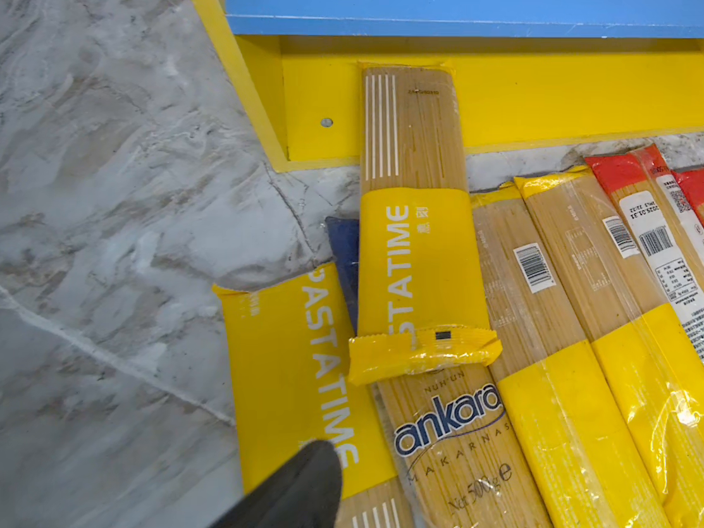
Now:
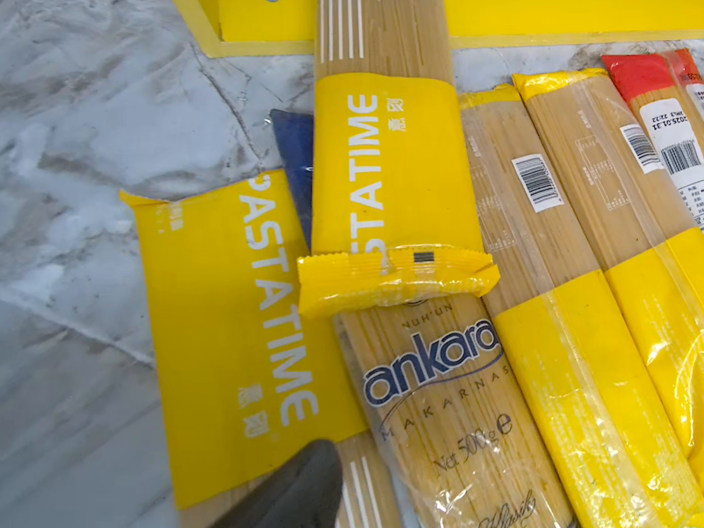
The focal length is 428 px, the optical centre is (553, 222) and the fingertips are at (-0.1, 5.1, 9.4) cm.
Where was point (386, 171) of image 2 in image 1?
[415, 266]
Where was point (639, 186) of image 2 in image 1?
[619, 269]
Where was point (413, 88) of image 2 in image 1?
[436, 197]
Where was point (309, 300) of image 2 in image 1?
[356, 372]
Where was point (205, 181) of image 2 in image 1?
[272, 272]
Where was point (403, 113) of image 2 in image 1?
[428, 218]
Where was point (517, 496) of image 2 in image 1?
out of view
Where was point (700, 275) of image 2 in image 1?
[670, 344]
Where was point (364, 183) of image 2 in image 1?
[398, 277]
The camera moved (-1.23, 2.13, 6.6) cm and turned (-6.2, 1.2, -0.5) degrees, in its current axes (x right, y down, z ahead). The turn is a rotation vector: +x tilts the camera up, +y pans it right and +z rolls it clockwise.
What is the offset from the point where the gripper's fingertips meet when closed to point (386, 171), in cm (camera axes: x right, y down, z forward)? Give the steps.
In image 1: (415, 266)
Lens distortion: small, but non-square pixels can throw off triangulation
Depth by eye ≈ 22.7 cm
Right of the camera = (x - centre x) * depth / focal length = (386 - 553) * 22.7 / 428 = -8.9 cm
Down from the camera = (y - centre y) * depth / focal length = (171 - 222) * 22.7 / 428 = -2.7 cm
From the fingertips = (right, down, depth) - fingertips = (-8.9, -2.7, 22.7) - (-0.1, 5.1, 9.4) = (-8.8, -7.8, 13.3) cm
Would closing now pinch that exact spot? no
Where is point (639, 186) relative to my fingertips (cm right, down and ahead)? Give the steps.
In image 1: (619, 269)
Lens distortion: small, but non-square pixels can throw off triangulation
Depth by eye ≈ 30.0 cm
Right of the camera = (x - centre x) * depth / focal length = (639 - 553) * 30.0 / 428 = 6.0 cm
Down from the camera = (y - centre y) * depth / focal length = (186 - 222) * 30.0 / 428 = -2.5 cm
From the fingertips = (right, down, depth) - fingertips = (6.0, -2.5, 30.0) - (-0.1, 5.1, 9.4) = (6.1, -7.6, 20.6) cm
Would closing now pinch that exact spot? no
